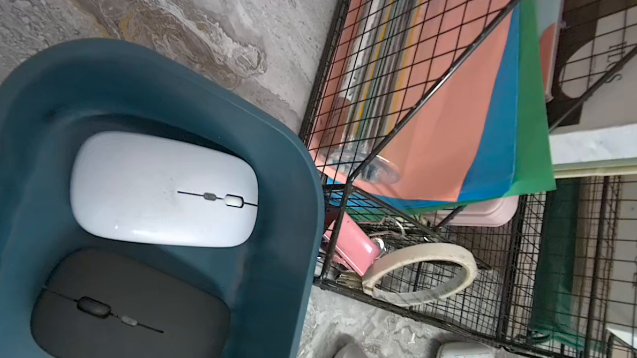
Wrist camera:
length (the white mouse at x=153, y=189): 0.11 meters
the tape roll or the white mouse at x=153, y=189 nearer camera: the white mouse
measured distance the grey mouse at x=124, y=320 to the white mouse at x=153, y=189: 0.07 meters
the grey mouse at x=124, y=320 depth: 0.19 meters
